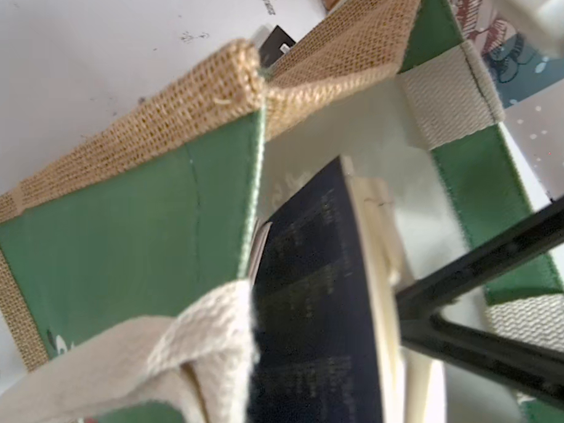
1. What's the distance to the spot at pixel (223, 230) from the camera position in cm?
Its depth is about 8.9 centimeters.
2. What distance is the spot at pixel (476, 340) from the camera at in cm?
The depth is 14.4 centimeters.
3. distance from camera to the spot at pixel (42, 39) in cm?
The depth is 32.3 centimeters.
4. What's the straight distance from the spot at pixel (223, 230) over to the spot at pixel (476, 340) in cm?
approx 9.8 centimeters
